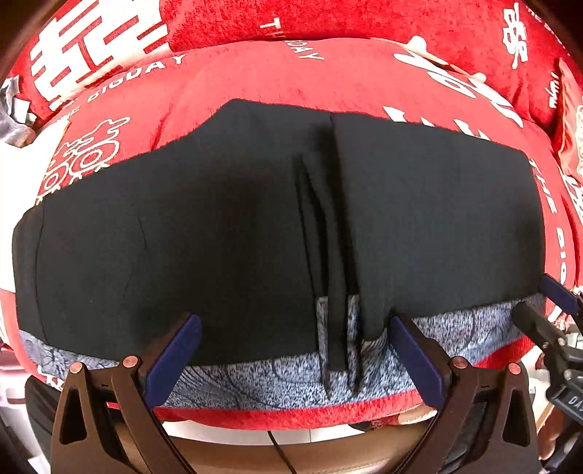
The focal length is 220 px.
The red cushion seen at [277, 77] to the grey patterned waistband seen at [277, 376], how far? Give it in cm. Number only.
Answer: 27.8
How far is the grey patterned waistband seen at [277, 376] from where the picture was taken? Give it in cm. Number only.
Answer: 10.8
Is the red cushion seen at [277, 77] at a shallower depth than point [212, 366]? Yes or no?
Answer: no
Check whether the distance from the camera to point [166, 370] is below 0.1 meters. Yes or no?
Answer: yes
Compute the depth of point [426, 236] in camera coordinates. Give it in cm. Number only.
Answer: 10.9
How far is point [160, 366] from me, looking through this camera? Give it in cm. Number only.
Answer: 6.5
